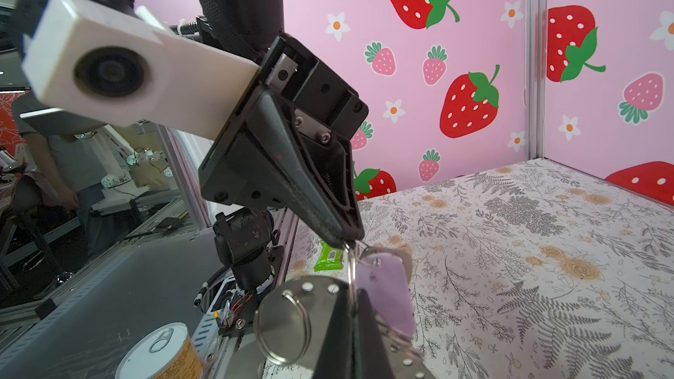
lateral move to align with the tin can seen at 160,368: left 222 millimeters
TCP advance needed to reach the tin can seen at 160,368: 104 millimeters
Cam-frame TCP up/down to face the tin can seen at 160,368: down
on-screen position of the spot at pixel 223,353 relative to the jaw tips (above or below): below
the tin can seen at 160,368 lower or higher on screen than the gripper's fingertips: lower
